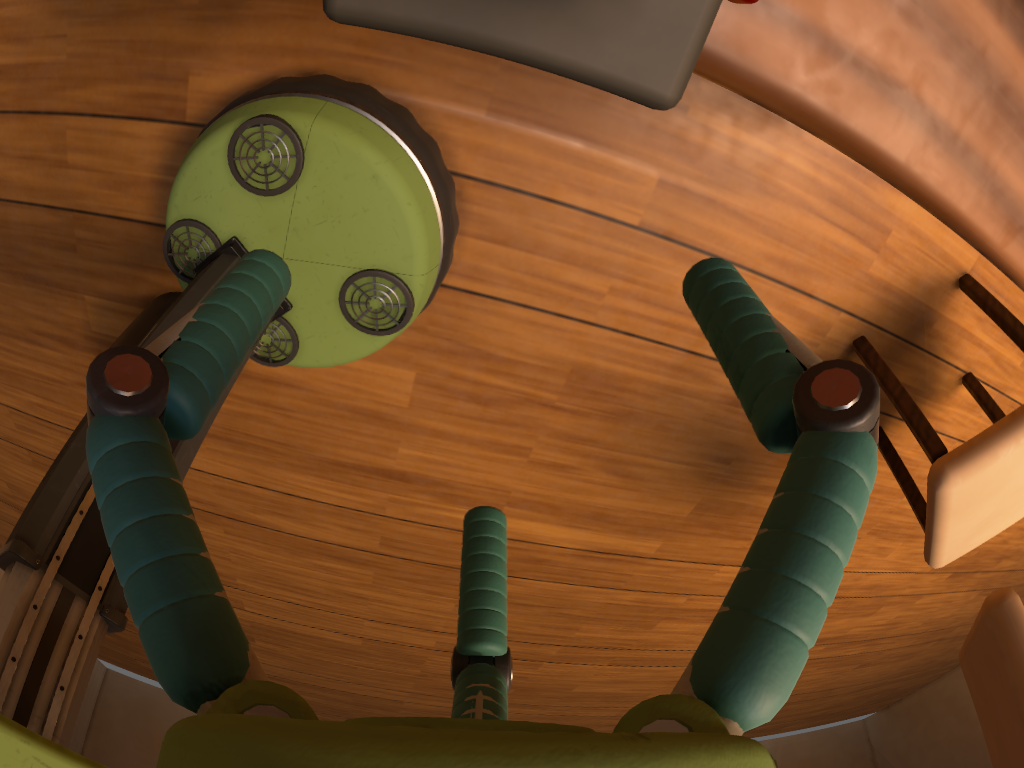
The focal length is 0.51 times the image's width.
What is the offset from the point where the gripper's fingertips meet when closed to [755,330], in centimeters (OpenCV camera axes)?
(4.9, -0.7, -4.5)

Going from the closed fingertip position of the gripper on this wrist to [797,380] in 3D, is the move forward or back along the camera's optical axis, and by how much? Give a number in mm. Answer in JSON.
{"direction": "back", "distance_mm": 57}

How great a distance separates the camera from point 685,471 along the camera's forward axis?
5.151 feet

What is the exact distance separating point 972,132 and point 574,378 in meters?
1.15

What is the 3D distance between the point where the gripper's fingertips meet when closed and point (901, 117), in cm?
24.4

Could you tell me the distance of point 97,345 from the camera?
1.23 m

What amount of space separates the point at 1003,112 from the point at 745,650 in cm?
32.8

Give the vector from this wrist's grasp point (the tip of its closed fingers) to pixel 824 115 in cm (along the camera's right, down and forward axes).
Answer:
(15.2, -12.3, 6.4)

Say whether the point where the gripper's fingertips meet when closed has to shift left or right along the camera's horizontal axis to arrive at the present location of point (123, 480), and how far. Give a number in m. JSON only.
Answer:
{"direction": "left", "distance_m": 0.045}

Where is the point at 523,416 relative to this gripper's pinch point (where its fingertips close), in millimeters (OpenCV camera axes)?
(38, 90, 1281)

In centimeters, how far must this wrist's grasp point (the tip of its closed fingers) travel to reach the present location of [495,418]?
129.0

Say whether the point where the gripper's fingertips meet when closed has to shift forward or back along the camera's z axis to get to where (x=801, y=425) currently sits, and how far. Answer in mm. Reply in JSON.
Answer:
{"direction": "back", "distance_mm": 60}

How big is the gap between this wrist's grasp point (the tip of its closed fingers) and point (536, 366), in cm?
117.5

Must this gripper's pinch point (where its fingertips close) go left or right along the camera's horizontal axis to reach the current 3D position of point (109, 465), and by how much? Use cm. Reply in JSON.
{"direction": "left", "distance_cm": 4.8}

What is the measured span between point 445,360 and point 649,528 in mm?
985

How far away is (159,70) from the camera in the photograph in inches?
31.01

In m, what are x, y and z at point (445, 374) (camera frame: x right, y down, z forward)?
(-0.167, -0.024, 1.317)

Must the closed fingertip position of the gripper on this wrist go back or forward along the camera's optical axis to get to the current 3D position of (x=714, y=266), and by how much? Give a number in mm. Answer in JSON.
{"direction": "back", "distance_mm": 26}

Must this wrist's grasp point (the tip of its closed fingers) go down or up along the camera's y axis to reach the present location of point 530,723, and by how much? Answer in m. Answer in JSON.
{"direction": "down", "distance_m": 0.040}

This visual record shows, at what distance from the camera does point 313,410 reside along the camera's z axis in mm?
1396
